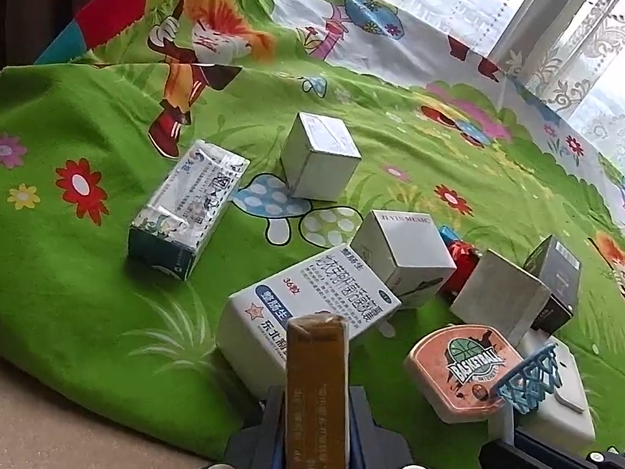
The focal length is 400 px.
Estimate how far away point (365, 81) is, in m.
0.422
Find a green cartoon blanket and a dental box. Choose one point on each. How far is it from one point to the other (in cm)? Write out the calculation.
Green cartoon blanket: pixel (60, 298), depth: about 14.1 cm
Dental box: pixel (318, 467), depth: about 8.3 cm
Gap in the image plane: about 11.0 cm
Depth gap = 14.1 - 8.3 = 5.8 cm
Total distance = sqrt(gap in the image plane^2 + depth gap^2) = sqrt(11.0^2 + 5.8^2) = 12.4 cm
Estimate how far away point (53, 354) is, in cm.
13.2
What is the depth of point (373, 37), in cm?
47.6
